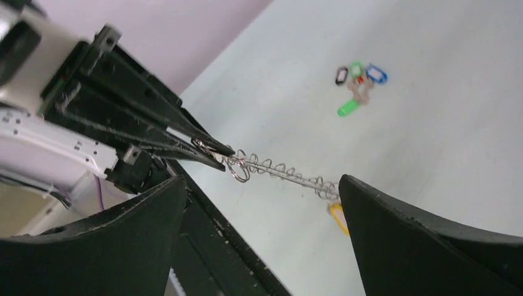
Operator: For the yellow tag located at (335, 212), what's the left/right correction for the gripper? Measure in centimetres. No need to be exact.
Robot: My estimate is 12 centimetres right.
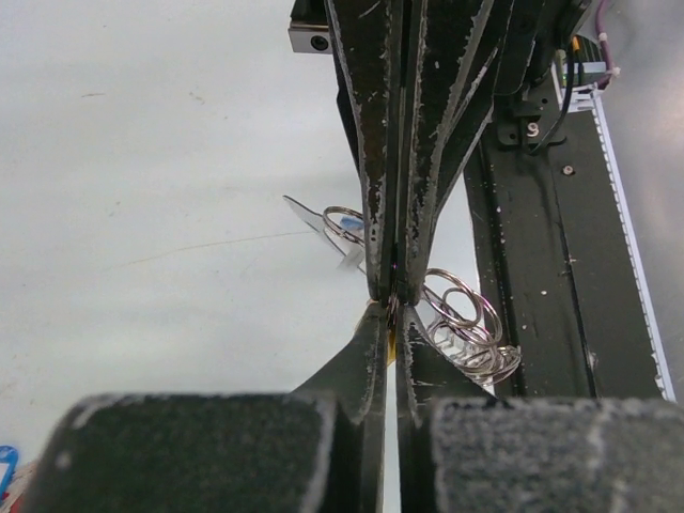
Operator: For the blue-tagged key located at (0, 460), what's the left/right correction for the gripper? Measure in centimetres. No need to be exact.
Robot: My estimate is 32 centimetres left.
